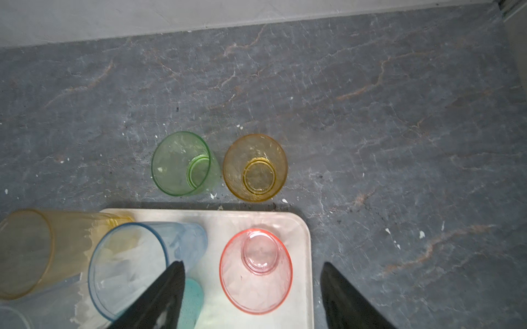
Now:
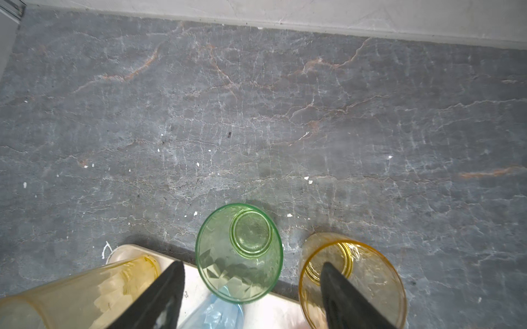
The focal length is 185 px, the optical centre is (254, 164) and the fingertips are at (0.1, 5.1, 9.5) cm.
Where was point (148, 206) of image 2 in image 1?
[120, 178]
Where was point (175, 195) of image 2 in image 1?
[141, 164]
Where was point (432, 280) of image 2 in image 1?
[332, 171]
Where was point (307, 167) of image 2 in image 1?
[237, 118]
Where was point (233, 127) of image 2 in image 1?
[179, 103]
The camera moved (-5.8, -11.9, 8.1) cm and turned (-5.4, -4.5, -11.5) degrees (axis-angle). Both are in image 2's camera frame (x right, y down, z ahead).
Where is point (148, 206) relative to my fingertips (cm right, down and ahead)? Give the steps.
Same point in image 1: (120, 178)
Lens distortion: small
Without the rotation = (120, 178) rotated by (5.4, 4.5, 11.5) degrees = (142, 136)
Shift in y = 136 − 206 = -70 px
Pixels from centre = 136 − 164 = -28 px
Depth = (focal length × move down − pixels from centre × move ahead) / shift = (185 × (-11.9) − (-28) × 8.1) / (-70) = (-2201.5 − (-226.8)) / (-70) = -1974.7 / (-70) = 28.2 cm
Right of the camera ≈ -16.1 cm
Down from the camera ≈ 5.9 cm
Offset = (right, down, depth) − fingertips = (-16.1, 5.9, 28.2) − (0.1, 5.1, 9.5) = (-16.2, 0.8, 18.7) cm
Between the fingers? no
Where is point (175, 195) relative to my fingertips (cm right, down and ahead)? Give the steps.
Same point in image 1: (141, 164)
Lens distortion: small
Without the rotation = (141, 164) rotated by (5.4, 4.5, 11.5) degrees = (163, 127)
Shift in y = 127 − 195 = -68 px
Pixels from centre = 127 − 164 = -37 px
Depth = (focal length × move down − pixels from centre × move ahead) / shift = (185 × (-11.9) − (-37) × 8.1) / (-68) = (-2201.5 − (-299.7)) / (-68) = -1901.8 / (-68) = 28.0 cm
Right of the camera ≈ -11.9 cm
Down from the camera ≈ 4.3 cm
Offset = (right, down, depth) − fingertips = (-11.9, 4.3, 28.0) − (0.1, 5.1, 9.5) = (-12.0, -0.8, 18.5) cm
Between the fingers? no
